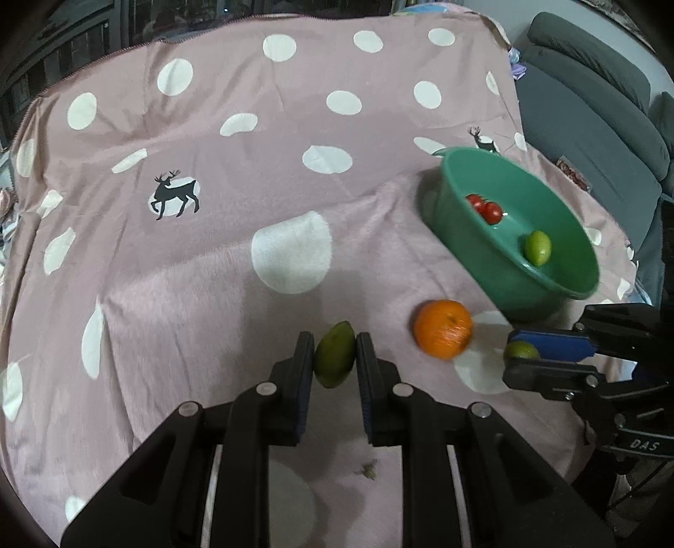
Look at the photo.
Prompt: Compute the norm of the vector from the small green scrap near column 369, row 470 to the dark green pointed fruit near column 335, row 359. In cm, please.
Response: Around 9.4 centimetres.

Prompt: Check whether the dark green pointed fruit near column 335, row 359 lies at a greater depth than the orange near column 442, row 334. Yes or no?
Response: No.

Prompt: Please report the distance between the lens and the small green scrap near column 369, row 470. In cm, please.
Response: Around 13.1 centimetres.

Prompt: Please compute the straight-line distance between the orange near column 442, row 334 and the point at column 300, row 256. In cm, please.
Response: Around 12.2 centimetres.

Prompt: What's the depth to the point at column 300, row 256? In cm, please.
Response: Around 20.4 centimetres.

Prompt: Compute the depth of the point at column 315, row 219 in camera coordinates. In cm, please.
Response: Around 20.8 centimetres.

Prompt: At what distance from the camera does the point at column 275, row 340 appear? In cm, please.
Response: Around 17.7 centimetres.

